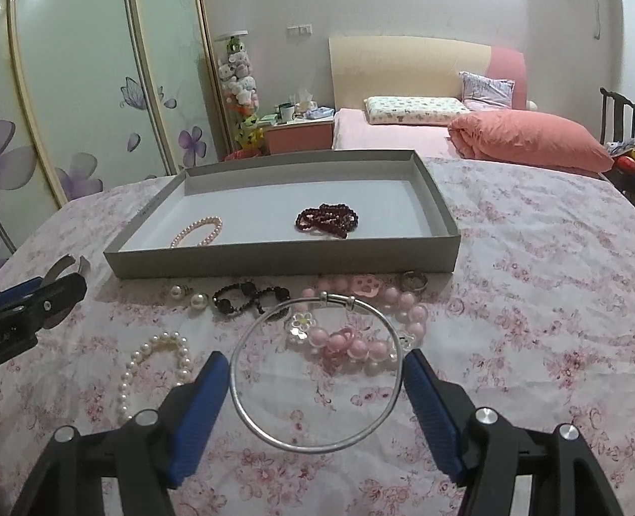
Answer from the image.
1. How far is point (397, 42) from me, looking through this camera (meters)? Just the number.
1.722
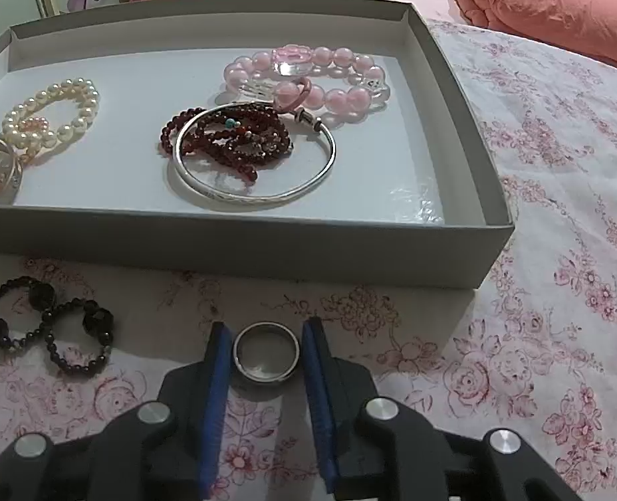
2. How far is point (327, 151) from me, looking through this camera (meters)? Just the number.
0.187
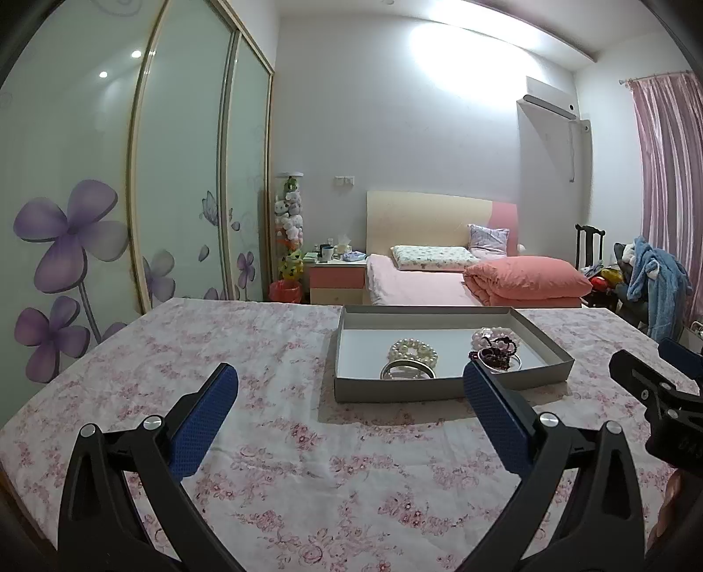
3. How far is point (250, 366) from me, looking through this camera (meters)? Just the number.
0.339
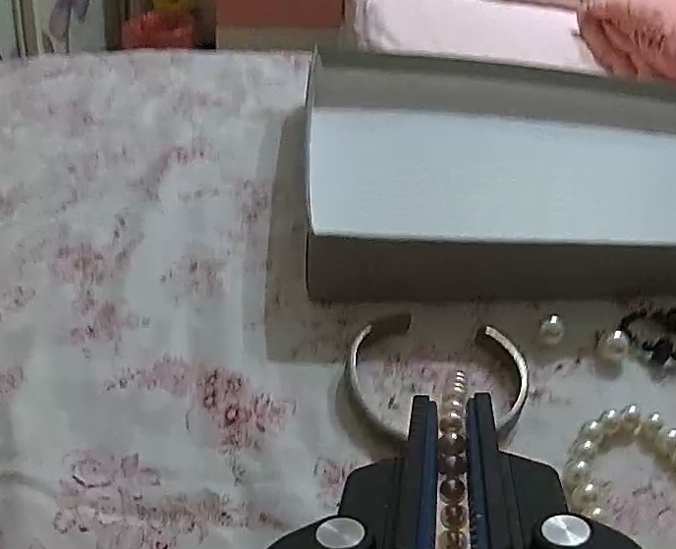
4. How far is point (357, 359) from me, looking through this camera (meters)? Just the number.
0.232
